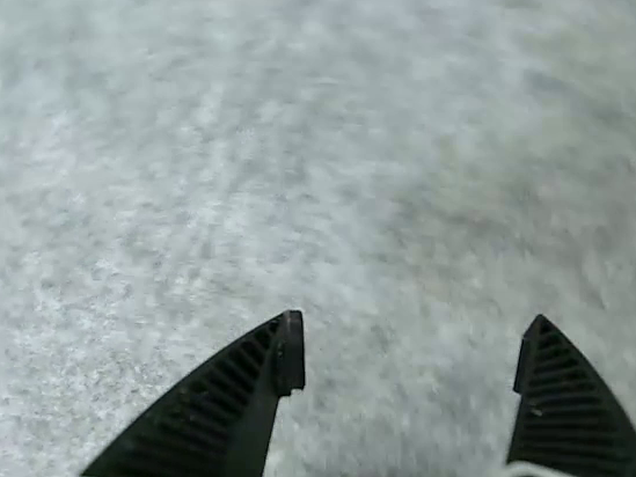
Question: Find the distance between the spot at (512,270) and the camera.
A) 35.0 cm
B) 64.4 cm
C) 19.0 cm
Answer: C

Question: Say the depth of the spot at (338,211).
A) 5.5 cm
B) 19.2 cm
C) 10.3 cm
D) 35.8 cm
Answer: B

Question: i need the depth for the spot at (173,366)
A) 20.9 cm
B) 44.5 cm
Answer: A

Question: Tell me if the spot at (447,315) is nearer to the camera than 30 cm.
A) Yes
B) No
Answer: A

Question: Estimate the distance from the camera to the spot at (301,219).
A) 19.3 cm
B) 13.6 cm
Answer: A

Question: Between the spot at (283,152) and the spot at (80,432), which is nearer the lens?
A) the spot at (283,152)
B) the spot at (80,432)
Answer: A

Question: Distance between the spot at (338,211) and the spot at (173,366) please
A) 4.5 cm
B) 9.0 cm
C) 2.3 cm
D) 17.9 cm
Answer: B

